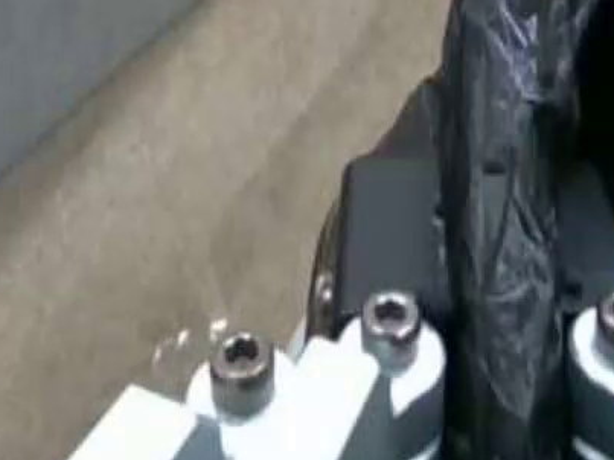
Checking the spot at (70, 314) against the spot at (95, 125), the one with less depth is the spot at (70, 314).
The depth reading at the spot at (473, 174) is four inches.
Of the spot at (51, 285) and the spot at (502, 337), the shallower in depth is the spot at (502, 337).
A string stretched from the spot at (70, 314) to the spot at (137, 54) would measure eight inches.
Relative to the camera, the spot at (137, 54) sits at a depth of twenty-seven inches.
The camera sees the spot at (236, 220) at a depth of twenty-four inches.
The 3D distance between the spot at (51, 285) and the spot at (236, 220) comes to six inches.
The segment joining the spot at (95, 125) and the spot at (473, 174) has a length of twenty-three inches.
